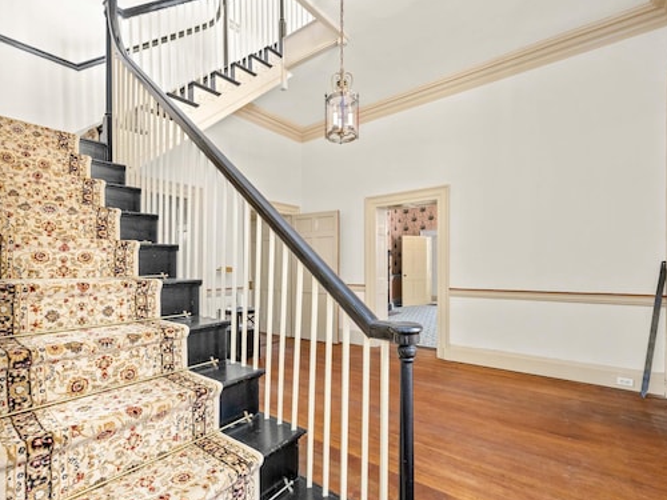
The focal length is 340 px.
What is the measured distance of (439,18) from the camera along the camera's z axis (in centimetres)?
318

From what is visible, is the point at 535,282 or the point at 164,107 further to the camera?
the point at 535,282

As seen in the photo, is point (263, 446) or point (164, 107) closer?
point (263, 446)

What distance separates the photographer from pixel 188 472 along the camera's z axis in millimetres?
1096

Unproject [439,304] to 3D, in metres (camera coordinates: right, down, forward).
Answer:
(1.24, 0.66, 4.08)

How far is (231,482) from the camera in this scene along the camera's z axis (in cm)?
110

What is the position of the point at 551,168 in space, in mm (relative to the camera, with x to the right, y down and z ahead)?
(2134, -797, 3506)

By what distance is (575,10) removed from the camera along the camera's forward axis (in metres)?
3.15

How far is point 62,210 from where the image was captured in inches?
71.1

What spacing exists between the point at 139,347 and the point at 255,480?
70 cm

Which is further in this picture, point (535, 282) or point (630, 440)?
point (535, 282)

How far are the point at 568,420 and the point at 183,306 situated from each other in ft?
8.99

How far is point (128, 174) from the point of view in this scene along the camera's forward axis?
2.35m

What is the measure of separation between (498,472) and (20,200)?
2962 mm

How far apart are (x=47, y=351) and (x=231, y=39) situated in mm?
3702

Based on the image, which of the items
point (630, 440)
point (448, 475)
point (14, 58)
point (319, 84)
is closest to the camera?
point (448, 475)

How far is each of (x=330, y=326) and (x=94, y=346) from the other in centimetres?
92

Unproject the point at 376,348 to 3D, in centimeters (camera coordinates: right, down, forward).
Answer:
(53, 126, 430)

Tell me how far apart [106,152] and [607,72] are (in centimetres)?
442

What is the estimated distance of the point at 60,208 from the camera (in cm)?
181

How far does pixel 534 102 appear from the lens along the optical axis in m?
3.63

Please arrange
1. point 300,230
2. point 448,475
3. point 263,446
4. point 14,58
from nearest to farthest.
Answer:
point 263,446 → point 448,475 → point 14,58 → point 300,230

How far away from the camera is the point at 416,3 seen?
9.79ft
